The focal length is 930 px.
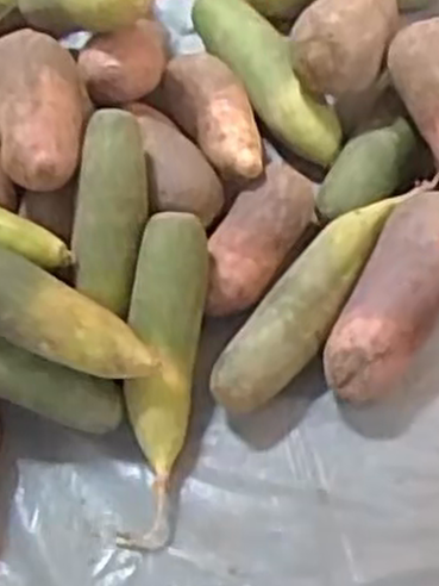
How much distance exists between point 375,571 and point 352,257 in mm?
236

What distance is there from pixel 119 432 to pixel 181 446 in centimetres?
5.3

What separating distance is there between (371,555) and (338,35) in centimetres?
39.0

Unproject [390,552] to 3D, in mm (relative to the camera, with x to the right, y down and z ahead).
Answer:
(118, 179, 625)

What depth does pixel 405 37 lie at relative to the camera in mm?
721

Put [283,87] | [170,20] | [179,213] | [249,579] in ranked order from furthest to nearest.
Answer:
[170,20]
[283,87]
[179,213]
[249,579]

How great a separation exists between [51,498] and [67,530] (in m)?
0.028

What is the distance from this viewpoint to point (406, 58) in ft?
2.377

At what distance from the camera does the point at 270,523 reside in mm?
641

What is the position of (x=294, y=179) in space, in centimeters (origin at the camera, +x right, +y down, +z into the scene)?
(6.0, -8.9, 73.8)

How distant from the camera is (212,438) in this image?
680 millimetres

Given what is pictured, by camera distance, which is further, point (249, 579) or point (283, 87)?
point (283, 87)

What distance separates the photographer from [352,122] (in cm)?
81.1

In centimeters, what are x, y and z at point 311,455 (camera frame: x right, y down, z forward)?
(6.7, 11.9, 66.9)

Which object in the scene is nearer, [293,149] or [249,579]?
[249,579]

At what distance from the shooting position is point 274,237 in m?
0.709

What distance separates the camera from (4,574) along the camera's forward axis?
63.3cm

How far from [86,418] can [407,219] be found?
0.910ft

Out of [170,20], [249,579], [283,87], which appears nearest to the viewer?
[249,579]

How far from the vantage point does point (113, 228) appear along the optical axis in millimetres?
675

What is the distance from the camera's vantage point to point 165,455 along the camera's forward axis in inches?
25.56

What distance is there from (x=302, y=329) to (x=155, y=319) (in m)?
0.108
